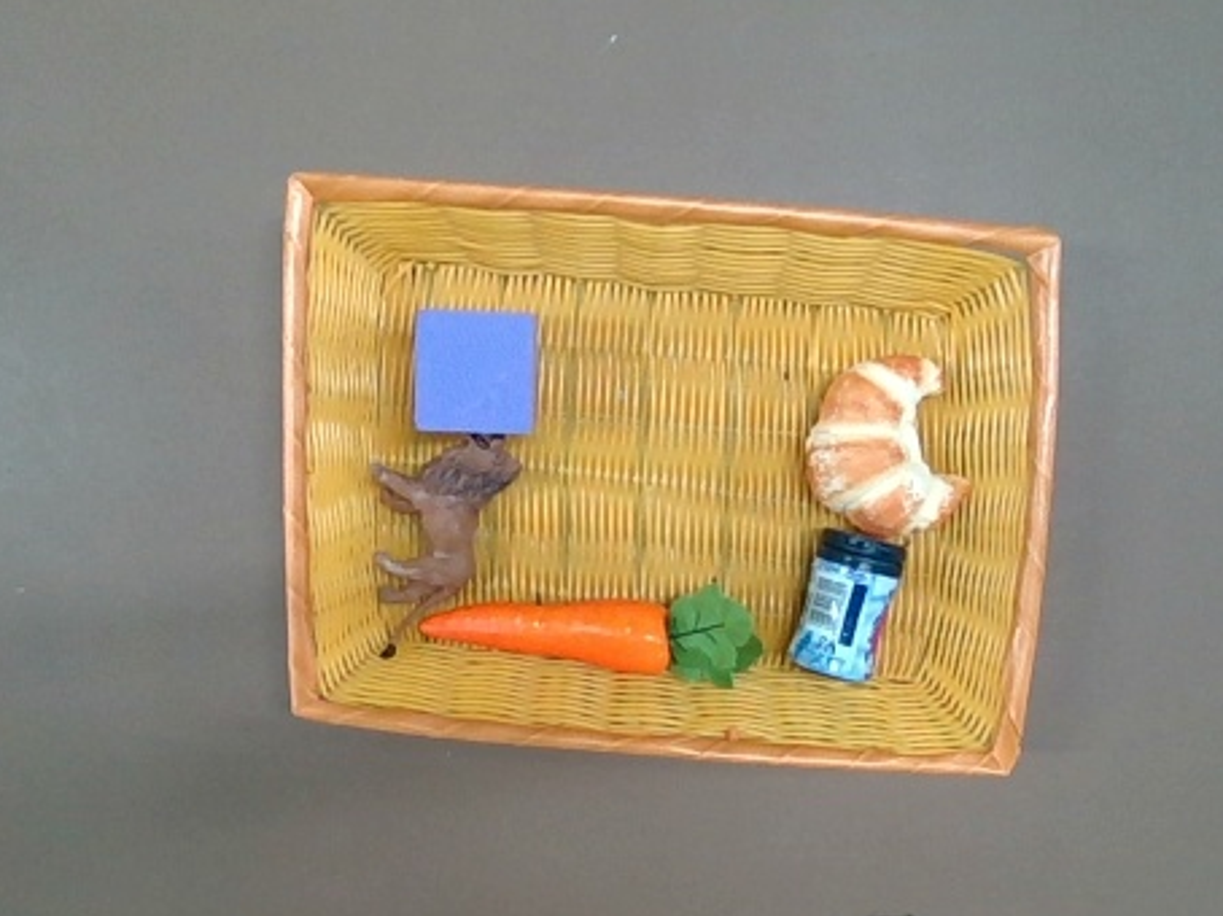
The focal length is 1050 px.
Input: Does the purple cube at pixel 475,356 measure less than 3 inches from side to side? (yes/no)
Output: Yes
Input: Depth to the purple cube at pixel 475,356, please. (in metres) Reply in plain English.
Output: Looking through the camera, the purple cube at pixel 475,356 is about 0.522 metres away.
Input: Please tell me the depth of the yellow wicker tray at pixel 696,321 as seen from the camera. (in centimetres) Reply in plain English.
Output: Looking through the camera, the yellow wicker tray at pixel 696,321 is about 57.8 centimetres away.
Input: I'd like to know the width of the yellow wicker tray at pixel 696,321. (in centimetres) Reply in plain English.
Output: Edge to edge, the yellow wicker tray at pixel 696,321 spans 38.9 centimetres.
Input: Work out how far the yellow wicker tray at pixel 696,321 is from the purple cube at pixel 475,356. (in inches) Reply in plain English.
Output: From the yellow wicker tray at pixel 696,321 to the purple cube at pixel 475,356 it is 5.1 inches.
